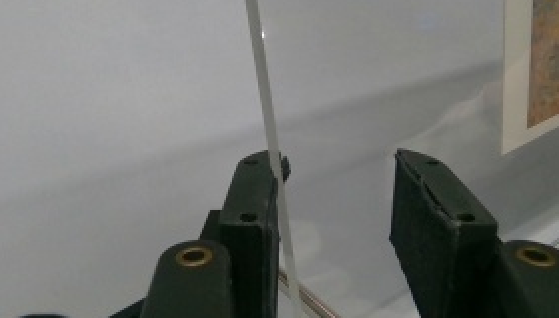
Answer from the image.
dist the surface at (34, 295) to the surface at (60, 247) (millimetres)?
18
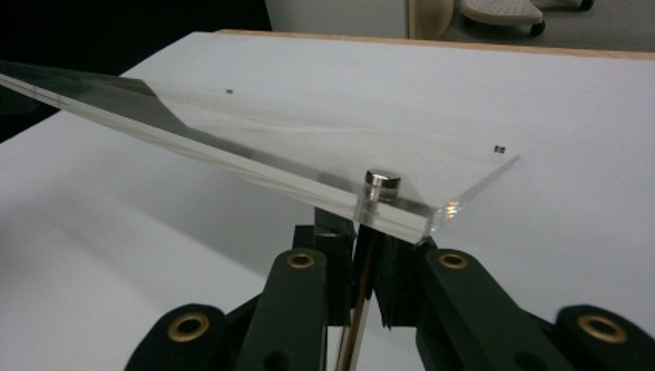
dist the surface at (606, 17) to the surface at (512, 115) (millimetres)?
1767
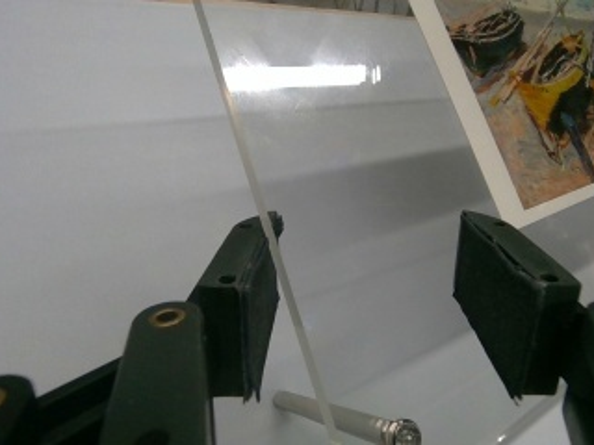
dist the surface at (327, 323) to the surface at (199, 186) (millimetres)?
94
